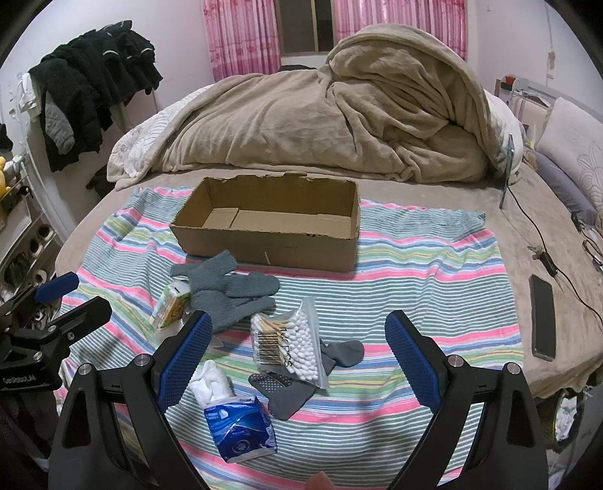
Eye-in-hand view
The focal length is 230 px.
Measured from the camera, the striped cloth @ <426, 286> is 25.7 cm away.
The nearer to the camera, of the juice carton @ <171, 307> and the blue tissue pack @ <241, 427>, is the blue tissue pack.
The nearer to the camera, of pixel <285, 252> and pixel <230, 220>, is pixel <285, 252>.
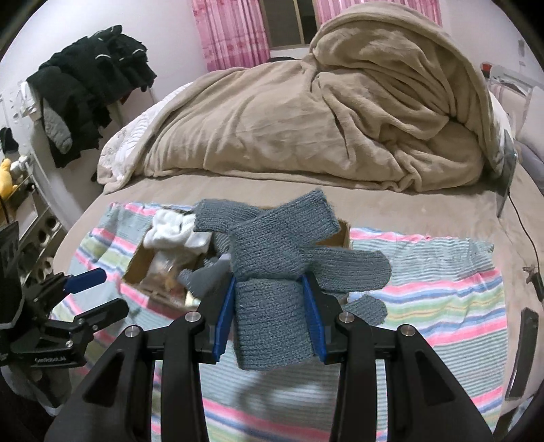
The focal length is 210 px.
Measured from the camera, pixel <353, 135> is 33.9 cm away.
The nearer to the camera, of the box @ <143, 265> and pixel <122, 253>, is the box @ <143, 265>.
The nearer to the camera, of pixel <226, 399> and pixel <347, 95>, is pixel <226, 399>.
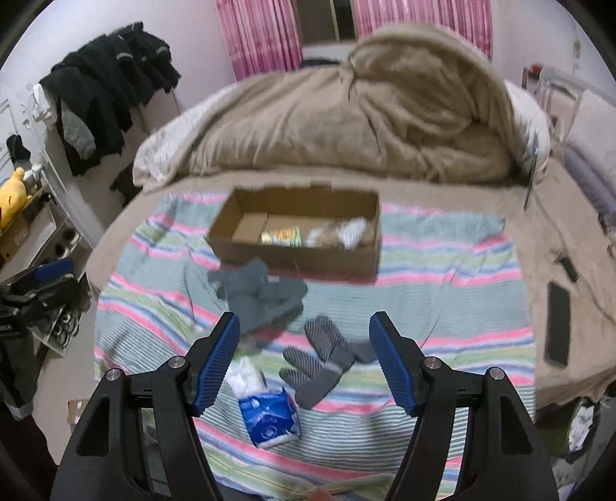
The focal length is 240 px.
Measured from the camera, the grey glove @ <257, 292> is 31.0 cm away.
The nearer to the camera, of the blue tissue pack @ <268, 412> and the heaped tan blanket @ <354, 116>, is the blue tissue pack.
The nearer to the camera, of the open cardboard box @ <296, 258> and pixel <184, 172>, is the open cardboard box @ <296, 258>.
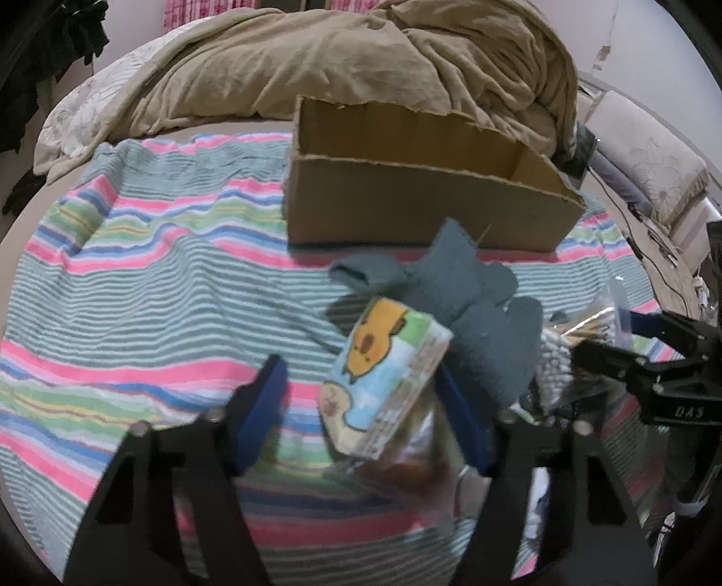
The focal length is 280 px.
Measured from the camera, the cartoon packet @ <384, 374> is 9.9 cm away.
The nearer to the camera, of pixel <370, 469> and pixel <211, 212>, is pixel <370, 469>.
The nearer to the camera, of pixel <540, 250> and pixel <448, 164>, is pixel <540, 250>.
